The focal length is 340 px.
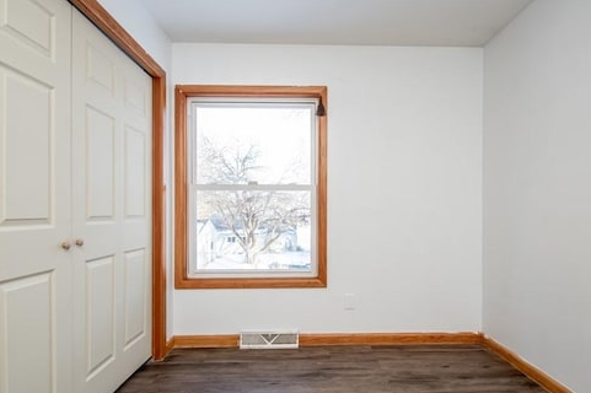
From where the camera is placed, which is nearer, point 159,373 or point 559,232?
point 559,232

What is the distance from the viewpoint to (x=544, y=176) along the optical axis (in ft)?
6.74

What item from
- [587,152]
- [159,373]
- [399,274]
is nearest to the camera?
[587,152]

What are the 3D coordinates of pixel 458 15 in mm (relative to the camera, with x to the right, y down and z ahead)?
(1161, -1279, 2343)

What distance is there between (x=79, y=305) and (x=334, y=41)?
2492 millimetres

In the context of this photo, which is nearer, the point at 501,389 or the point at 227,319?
the point at 501,389

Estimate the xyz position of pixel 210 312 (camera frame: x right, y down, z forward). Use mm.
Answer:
(-684, 952, 2781)

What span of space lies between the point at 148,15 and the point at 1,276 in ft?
6.23

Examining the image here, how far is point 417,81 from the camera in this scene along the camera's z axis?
2.80 m

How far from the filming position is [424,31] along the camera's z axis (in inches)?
101

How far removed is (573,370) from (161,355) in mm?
2649

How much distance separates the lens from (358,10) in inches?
90.9

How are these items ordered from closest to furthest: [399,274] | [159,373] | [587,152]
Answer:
[587,152] → [159,373] → [399,274]

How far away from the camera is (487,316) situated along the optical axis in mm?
2668

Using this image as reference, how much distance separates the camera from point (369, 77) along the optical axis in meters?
2.81

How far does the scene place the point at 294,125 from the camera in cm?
293

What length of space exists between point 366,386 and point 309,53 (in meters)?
2.51

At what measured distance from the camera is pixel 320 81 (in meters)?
2.81

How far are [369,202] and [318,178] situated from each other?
46cm

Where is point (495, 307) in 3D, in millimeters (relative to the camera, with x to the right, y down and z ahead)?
(1576, 873, 2549)

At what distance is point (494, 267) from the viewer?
101 inches

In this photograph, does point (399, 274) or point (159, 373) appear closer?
point (159, 373)

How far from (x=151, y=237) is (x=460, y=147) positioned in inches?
100
